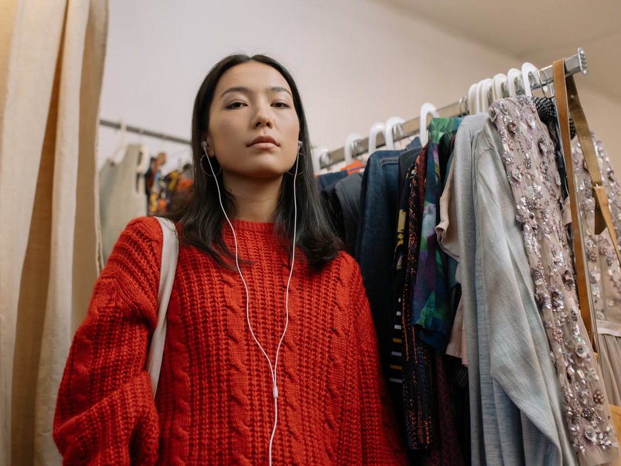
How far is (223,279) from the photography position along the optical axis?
1.07m

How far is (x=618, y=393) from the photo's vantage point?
1.19 metres

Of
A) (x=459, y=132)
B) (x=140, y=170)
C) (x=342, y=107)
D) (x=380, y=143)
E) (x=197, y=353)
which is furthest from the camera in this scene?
(x=342, y=107)

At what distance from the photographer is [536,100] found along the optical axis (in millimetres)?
1263

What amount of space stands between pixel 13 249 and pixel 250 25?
1.72m

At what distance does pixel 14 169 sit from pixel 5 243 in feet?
0.51

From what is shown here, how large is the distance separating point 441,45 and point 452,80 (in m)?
0.20

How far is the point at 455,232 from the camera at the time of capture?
116 centimetres

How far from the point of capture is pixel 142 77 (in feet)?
7.48

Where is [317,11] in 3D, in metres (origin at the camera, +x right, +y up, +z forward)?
(0.03, 1.06, 2.74)

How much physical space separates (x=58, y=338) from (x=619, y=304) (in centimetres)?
121

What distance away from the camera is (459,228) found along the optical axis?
111 centimetres

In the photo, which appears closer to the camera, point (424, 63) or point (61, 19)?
point (61, 19)

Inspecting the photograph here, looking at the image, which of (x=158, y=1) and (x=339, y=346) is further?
(x=158, y=1)

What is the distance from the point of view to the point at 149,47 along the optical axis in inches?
91.0

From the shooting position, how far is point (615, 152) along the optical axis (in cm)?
393

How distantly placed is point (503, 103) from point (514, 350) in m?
0.50

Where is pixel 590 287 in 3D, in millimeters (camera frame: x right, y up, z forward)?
(558, -108, 1156)

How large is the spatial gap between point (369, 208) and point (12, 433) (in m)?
0.92

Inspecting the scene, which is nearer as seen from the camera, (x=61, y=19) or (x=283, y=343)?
(x=283, y=343)

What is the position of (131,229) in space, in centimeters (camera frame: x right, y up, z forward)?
(-33, 1, 106)

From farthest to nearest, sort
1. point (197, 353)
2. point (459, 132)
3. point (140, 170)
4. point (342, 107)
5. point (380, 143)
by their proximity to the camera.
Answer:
point (342, 107), point (140, 170), point (380, 143), point (459, 132), point (197, 353)

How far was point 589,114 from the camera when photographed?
3814mm
